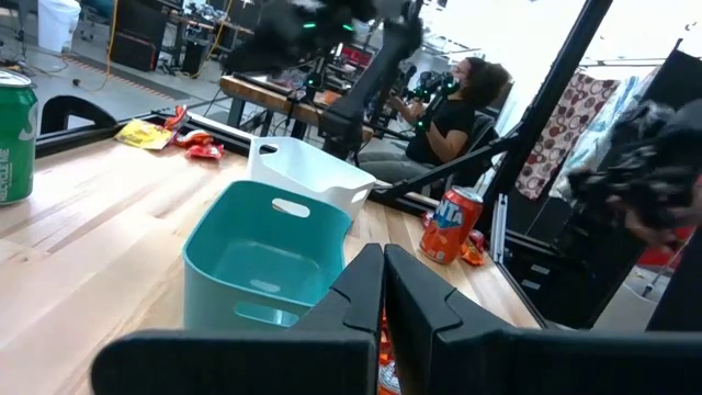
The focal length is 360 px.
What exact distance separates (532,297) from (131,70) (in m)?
5.457

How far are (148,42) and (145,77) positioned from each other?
0.567m

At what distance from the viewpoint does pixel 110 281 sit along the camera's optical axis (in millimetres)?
312

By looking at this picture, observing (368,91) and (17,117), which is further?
(368,91)

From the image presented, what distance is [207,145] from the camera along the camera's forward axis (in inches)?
26.75

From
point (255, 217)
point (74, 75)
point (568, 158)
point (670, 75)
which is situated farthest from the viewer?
point (74, 75)

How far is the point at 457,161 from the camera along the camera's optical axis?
74.3cm

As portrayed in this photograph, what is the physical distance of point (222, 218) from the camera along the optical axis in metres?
0.381

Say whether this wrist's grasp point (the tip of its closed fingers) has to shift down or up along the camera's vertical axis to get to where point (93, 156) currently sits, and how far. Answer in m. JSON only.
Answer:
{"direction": "up", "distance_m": 0.082}

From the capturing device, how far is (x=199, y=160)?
24.90 inches

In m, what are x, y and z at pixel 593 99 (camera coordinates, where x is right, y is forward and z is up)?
(2.061, 3.013, 0.866)

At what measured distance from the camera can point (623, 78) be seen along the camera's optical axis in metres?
2.770

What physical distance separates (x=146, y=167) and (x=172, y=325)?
0.330m

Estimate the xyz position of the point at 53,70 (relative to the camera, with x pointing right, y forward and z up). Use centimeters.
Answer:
(-304.2, 356.6, 131.5)

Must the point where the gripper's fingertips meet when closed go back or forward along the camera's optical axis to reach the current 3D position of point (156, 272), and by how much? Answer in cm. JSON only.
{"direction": "forward", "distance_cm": 23.4}

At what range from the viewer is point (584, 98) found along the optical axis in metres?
3.098

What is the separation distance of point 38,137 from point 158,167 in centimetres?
14.5

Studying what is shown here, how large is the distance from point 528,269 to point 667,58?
1.807 meters

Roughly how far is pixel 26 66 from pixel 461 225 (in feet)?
15.022

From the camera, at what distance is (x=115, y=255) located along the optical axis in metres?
0.344

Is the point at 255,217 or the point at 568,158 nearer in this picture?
the point at 255,217

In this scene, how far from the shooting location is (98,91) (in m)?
3.512

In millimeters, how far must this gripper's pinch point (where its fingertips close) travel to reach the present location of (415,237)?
573

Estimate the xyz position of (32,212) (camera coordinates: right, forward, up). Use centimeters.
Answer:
(-32.4, 35.5, -1.2)

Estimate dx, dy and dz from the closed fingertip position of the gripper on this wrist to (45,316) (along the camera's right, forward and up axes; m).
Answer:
(-0.238, 0.151, -0.067)

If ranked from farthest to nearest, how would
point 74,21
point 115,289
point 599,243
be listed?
point 74,21
point 599,243
point 115,289

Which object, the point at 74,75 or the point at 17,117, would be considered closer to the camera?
the point at 17,117
